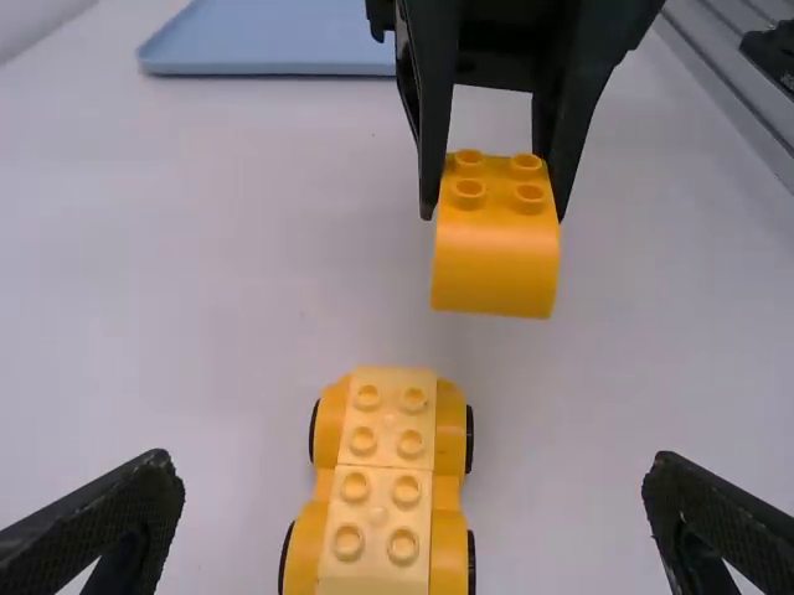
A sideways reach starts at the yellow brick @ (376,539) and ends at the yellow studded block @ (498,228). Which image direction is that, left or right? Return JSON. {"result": "right"}
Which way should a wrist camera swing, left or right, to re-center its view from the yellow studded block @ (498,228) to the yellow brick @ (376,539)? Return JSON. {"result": "left"}
